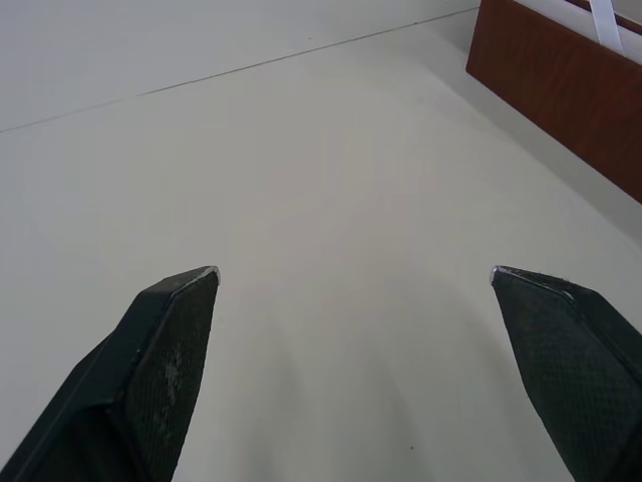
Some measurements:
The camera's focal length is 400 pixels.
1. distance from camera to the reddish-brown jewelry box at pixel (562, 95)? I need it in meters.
0.201 m
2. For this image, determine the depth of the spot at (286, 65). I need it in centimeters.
28.4 cm
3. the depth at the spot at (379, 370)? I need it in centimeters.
14.1 cm
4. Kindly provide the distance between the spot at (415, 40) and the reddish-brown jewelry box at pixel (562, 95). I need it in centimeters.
13.2 cm
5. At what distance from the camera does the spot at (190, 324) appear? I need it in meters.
0.080 m
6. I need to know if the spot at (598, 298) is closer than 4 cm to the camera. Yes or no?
no
